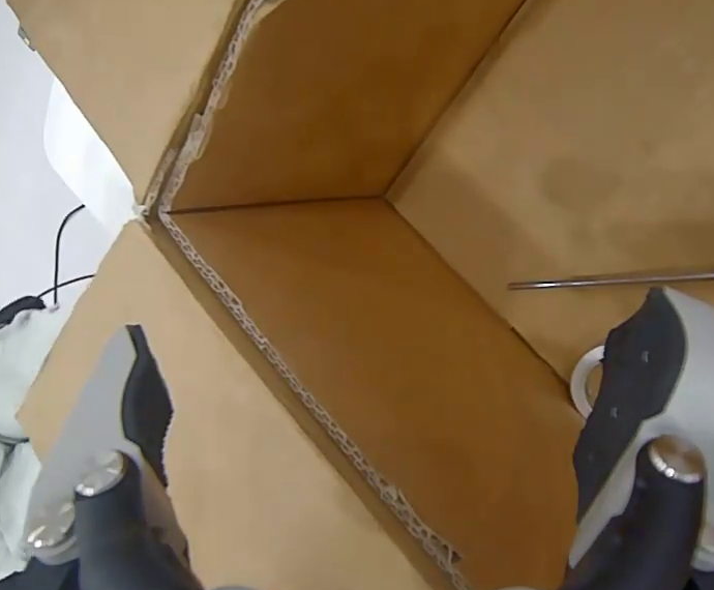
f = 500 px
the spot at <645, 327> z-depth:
9 cm
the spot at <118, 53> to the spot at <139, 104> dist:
2 cm
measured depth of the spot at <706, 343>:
8 cm
